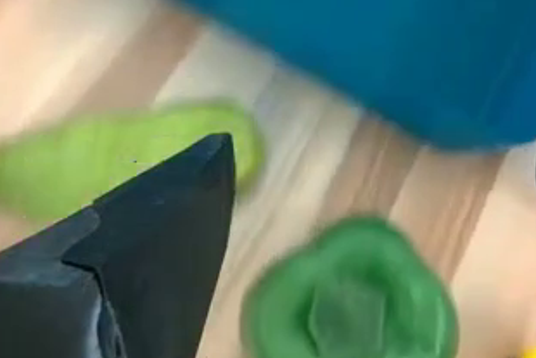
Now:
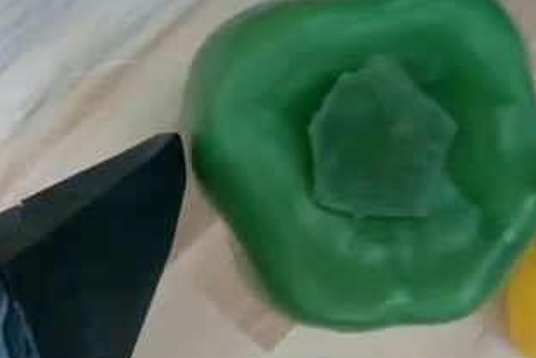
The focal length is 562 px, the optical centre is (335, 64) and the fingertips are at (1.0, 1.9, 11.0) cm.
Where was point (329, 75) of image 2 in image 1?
[310, 292]
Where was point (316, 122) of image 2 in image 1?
[311, 321]
